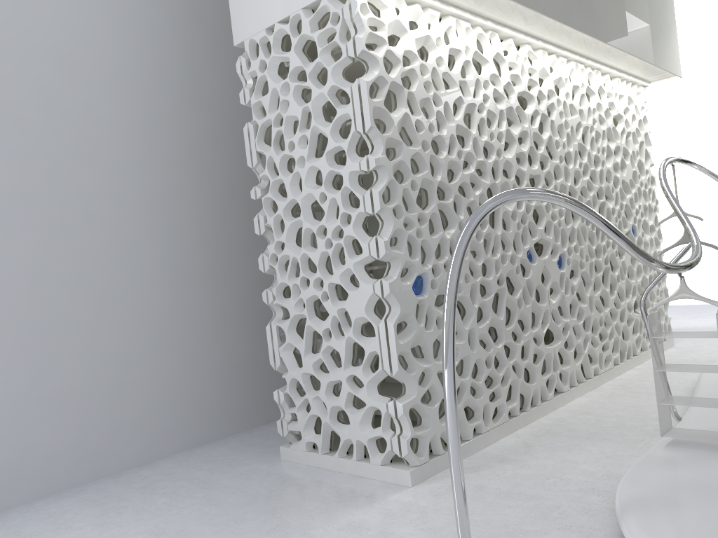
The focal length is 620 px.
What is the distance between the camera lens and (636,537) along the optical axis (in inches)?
102

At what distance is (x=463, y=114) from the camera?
14.9 feet

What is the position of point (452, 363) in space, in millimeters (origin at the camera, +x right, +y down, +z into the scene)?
(413, 416, 2743)

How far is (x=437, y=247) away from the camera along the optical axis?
429 centimetres

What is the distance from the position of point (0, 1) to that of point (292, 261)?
279 cm

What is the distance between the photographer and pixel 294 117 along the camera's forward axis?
4.27 m

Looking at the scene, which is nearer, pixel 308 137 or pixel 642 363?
pixel 308 137

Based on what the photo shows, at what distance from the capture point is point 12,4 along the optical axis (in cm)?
449

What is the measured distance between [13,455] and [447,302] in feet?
11.0

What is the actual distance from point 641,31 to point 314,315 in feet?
15.1

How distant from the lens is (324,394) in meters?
4.26

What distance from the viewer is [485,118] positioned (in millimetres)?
4738

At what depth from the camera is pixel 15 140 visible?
4.43 metres

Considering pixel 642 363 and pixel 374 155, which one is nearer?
pixel 374 155

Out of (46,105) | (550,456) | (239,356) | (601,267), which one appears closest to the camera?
(550,456)

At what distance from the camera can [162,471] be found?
15.4 ft

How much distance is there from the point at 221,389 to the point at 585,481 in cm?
317

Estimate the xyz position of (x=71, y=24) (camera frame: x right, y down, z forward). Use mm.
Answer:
(-2212, -1888, 4791)

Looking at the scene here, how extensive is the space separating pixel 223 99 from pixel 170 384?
2.62m

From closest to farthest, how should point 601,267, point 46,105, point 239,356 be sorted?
point 46,105 → point 239,356 → point 601,267

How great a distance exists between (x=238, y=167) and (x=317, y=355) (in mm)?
2317

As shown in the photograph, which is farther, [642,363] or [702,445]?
[642,363]

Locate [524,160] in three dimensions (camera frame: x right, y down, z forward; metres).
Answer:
(1.37, -0.90, 5.17)
